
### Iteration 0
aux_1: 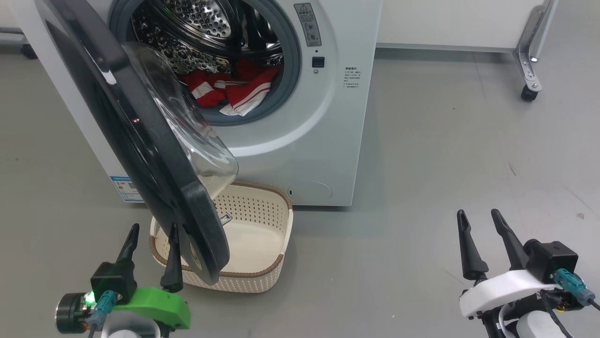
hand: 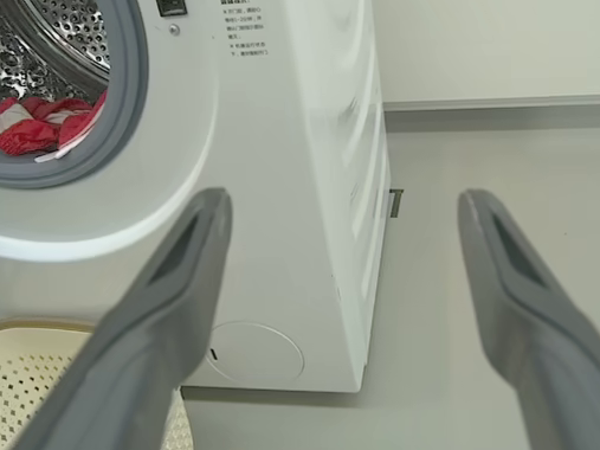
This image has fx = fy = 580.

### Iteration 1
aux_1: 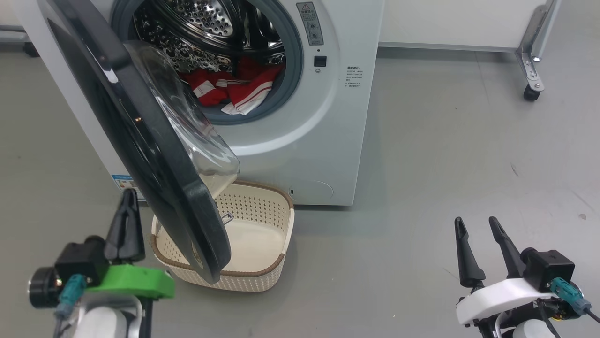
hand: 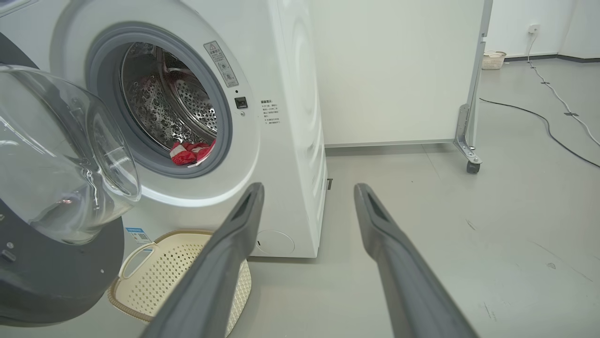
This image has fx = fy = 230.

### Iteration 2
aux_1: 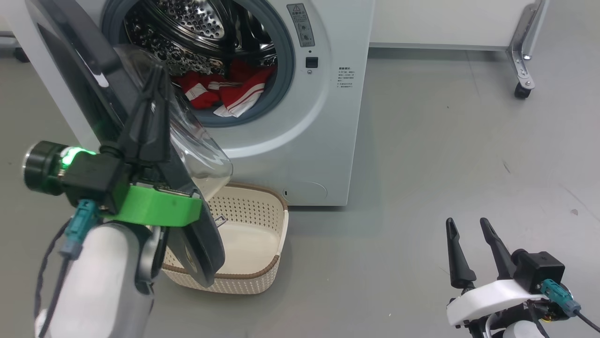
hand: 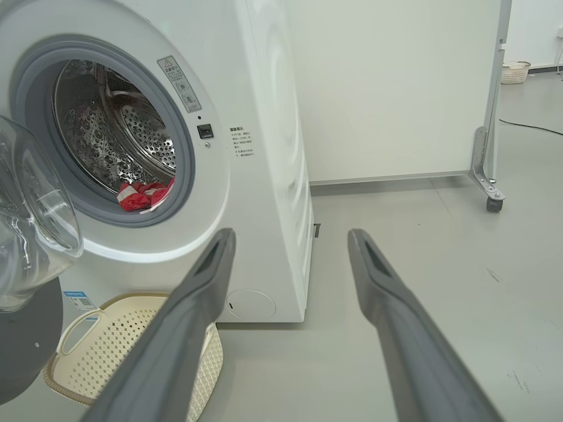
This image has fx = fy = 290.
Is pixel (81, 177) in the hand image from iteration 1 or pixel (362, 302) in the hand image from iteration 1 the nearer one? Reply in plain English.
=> Comparing how far pixel (81, 177) in the hand image from iteration 1 and pixel (362, 302) in the hand image from iteration 1 are from the camera, the nearer is pixel (81, 177) in the hand image from iteration 1.
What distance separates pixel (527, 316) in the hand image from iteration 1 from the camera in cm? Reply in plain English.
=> Measured from the camera, pixel (527, 316) in the hand image from iteration 1 is 43.2 centimetres away.
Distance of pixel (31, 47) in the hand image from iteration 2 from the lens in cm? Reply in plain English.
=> The image puts pixel (31, 47) in the hand image from iteration 2 at a depth of 39.4 centimetres.
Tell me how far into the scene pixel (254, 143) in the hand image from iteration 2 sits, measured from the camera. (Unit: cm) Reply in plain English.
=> The z-distance from the camera to pixel (254, 143) in the hand image from iteration 2 is 42.9 centimetres.
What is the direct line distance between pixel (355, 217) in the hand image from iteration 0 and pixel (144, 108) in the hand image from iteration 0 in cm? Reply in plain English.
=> Pixel (355, 217) in the hand image from iteration 0 and pixel (144, 108) in the hand image from iteration 0 sit about 24.1 centimetres from each other.
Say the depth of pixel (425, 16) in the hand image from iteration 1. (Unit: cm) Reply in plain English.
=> Pixel (425, 16) in the hand image from iteration 1 is at a depth of 75.2 centimetres.
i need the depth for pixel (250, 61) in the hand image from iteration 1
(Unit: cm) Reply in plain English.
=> The estimated depth of pixel (250, 61) in the hand image from iteration 1 from the camera is 37.7 centimetres.
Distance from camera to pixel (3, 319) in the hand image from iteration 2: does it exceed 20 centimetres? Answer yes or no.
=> yes
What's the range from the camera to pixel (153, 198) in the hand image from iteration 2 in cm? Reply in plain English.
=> Looking through the camera, pixel (153, 198) in the hand image from iteration 2 is about 57.9 centimetres away.
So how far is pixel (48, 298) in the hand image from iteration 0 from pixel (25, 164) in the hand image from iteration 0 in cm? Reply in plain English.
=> The straight-line distance between pixel (48, 298) in the hand image from iteration 0 and pixel (25, 164) in the hand image from iteration 0 is 14.9 centimetres.
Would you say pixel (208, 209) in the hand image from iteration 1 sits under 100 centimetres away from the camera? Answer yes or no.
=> yes
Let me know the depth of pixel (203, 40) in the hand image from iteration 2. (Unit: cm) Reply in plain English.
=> Pixel (203, 40) in the hand image from iteration 2 appears at a camera distance of 37.2 centimetres.
